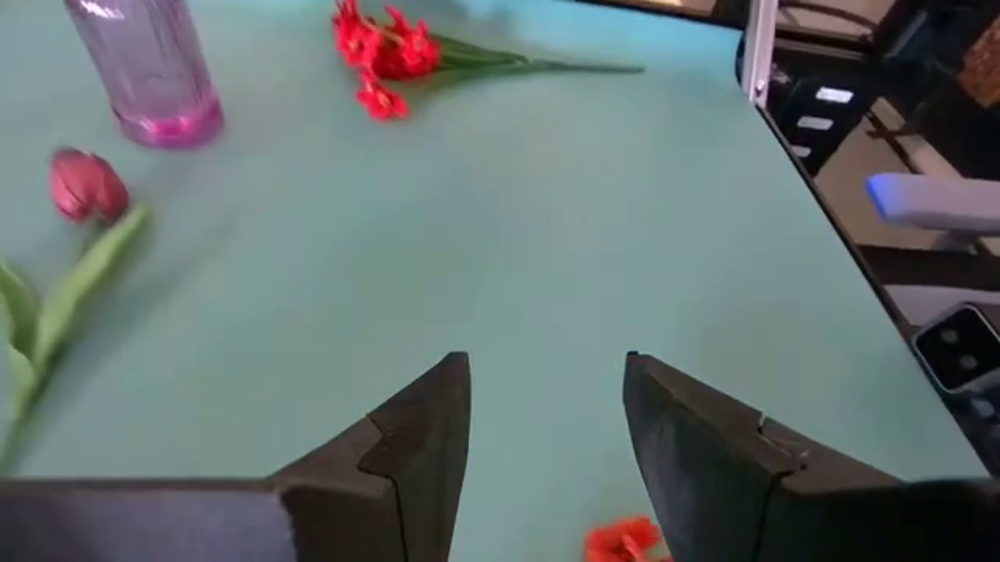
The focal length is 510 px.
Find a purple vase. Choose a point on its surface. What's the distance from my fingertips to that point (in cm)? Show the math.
Where the fingertips would meet: at (551, 374), depth ≈ 11.0 cm
Purple vase: at (136, 32), depth ≈ 29.0 cm
Ahead = object depth − fingertip depth = 29.0 − 11.0 = 18.0 cm
Right of the fingertips ≈ -22.3 cm
Down from the fingertips ≈ -16.6 cm
Straight-line distance = √(ahead² + right² + down²) = √(18.0² + (-22.3)² + (-16.6)²) = 33.1 cm
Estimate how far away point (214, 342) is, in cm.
26.1
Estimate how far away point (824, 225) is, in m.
0.410
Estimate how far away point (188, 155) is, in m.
0.341
